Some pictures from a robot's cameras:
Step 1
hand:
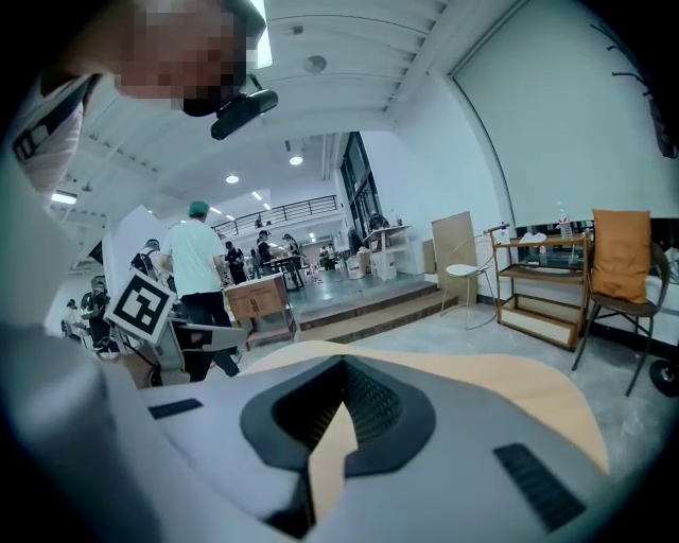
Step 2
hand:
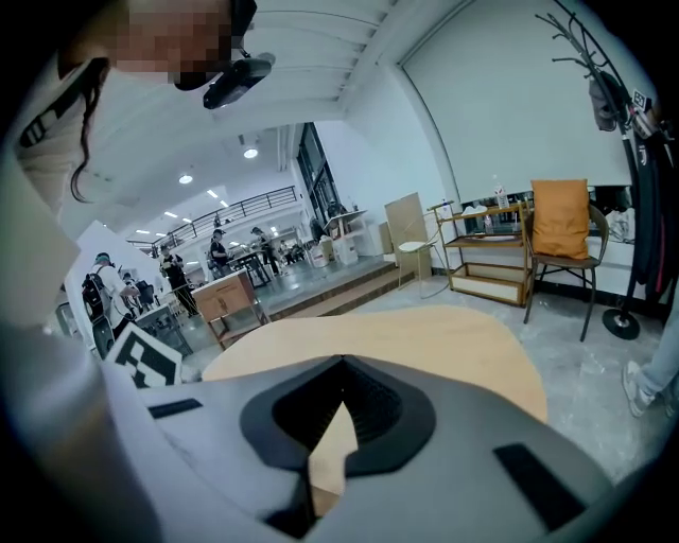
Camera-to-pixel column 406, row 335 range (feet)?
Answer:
around 1.3 feet
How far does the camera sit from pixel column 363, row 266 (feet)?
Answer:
around 7.8 feet
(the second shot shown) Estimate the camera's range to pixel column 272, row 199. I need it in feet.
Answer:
around 14.3 feet
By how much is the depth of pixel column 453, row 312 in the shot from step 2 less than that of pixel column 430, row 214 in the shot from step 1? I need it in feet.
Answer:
5.0 feet
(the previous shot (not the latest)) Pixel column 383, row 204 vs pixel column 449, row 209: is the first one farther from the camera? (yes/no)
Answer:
yes
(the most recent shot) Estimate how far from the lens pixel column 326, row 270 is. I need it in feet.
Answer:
around 8.8 feet
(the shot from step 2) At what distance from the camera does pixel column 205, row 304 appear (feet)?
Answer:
around 4.6 feet
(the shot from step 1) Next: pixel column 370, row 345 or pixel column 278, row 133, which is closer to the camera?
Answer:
pixel column 370, row 345
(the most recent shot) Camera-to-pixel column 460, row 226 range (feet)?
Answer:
around 4.6 feet
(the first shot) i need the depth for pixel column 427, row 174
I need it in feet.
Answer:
around 5.7 feet
